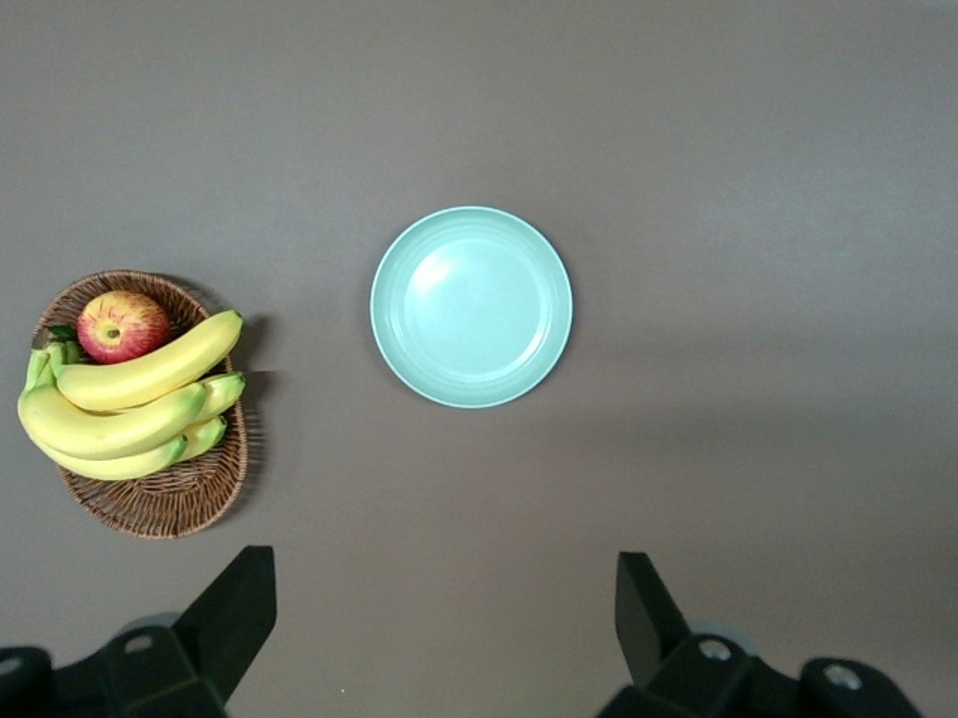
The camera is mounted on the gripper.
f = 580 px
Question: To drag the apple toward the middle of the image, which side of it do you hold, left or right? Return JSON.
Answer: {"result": "right"}

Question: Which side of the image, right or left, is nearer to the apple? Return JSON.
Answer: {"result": "left"}

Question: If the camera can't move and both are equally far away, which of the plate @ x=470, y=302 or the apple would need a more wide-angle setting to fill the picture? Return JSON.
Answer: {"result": "the plate"}

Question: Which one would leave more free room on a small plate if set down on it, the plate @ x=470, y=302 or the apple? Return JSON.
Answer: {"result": "the apple"}

